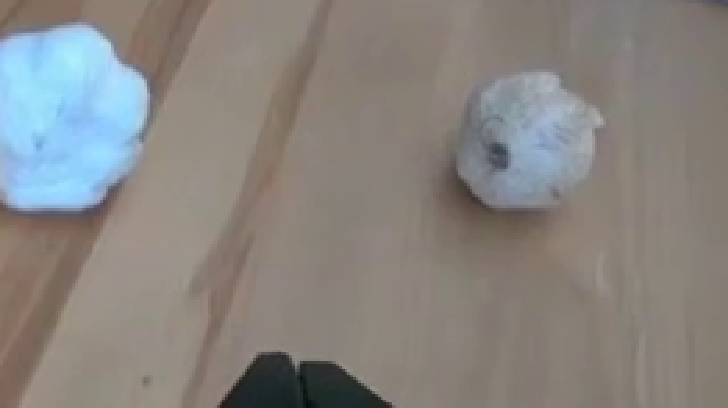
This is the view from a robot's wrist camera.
[INFO] viewer distance to the point at 704,348: 297 millimeters
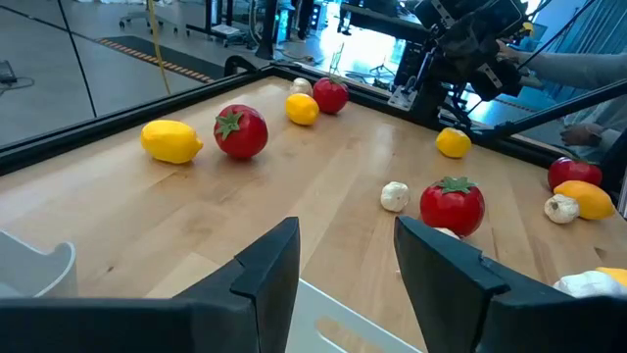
[INFO] viewer distance to the point at 545,229: 442 millimeters
